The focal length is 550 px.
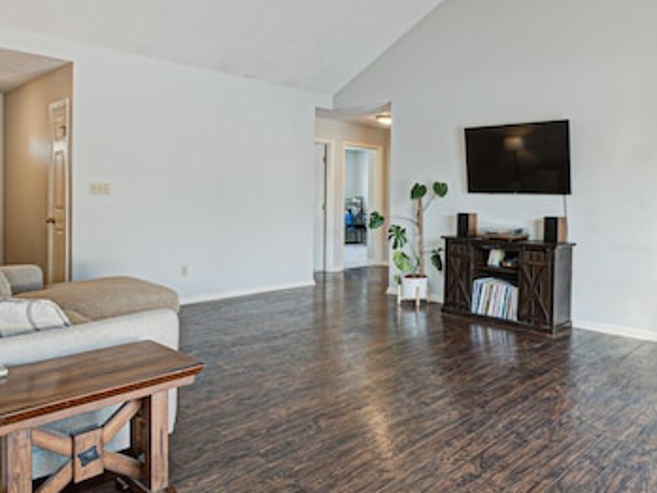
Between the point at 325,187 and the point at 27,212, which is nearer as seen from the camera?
the point at 27,212

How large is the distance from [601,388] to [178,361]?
7.88ft

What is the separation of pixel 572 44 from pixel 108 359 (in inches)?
166

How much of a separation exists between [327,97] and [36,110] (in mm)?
3043

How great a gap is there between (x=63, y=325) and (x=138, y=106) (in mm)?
3575

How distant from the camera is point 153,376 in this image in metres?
2.11

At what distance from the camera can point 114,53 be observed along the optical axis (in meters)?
5.41

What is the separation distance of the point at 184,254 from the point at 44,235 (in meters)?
1.28

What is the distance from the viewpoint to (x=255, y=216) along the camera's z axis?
21.7ft

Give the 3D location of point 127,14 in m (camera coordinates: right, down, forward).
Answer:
(-1.64, -1.97, 4.89)

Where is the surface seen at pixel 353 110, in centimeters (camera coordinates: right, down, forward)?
(35, -173, 689)

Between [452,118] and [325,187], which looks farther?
[325,187]

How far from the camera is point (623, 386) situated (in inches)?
123

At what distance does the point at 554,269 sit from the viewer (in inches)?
171

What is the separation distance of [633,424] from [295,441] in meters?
1.69

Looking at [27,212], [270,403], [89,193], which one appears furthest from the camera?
[27,212]

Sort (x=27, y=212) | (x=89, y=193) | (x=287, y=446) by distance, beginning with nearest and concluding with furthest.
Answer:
1. (x=287, y=446)
2. (x=89, y=193)
3. (x=27, y=212)

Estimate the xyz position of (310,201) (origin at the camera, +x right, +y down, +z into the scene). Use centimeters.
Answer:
(-18, -59, 705)

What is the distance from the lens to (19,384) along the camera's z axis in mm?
2057

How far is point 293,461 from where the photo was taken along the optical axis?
8.34ft

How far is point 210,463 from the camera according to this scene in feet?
8.44

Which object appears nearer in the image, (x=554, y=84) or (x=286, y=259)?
(x=554, y=84)

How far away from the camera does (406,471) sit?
237 cm
